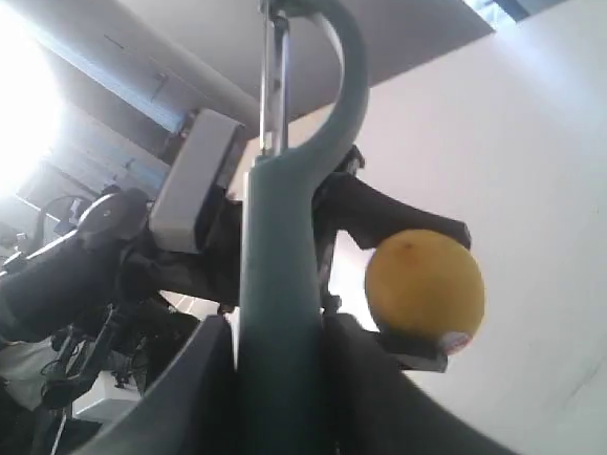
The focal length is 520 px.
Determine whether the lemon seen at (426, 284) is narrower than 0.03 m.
nope
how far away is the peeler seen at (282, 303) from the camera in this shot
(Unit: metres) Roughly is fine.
0.11 m
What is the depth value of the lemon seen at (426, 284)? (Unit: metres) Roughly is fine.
0.24 m
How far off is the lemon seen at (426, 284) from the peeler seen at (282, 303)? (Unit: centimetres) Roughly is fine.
15 cm
